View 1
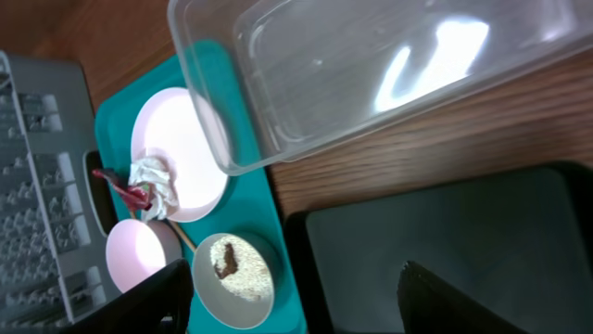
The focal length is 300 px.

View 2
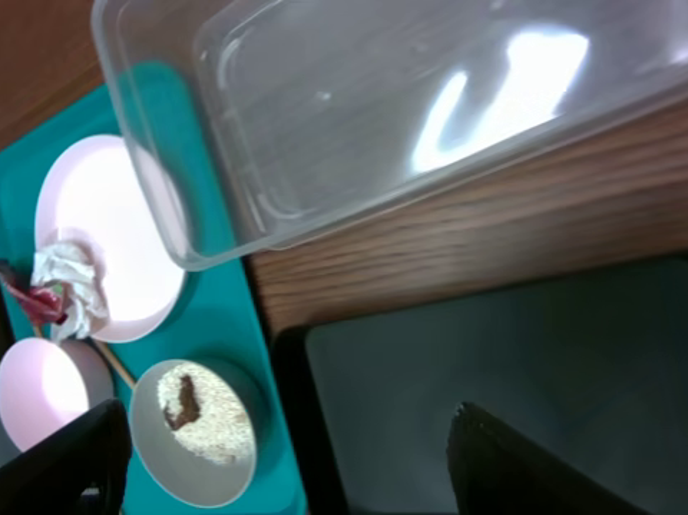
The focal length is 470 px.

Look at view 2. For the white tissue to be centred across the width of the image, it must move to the right.
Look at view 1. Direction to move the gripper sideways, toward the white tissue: left.
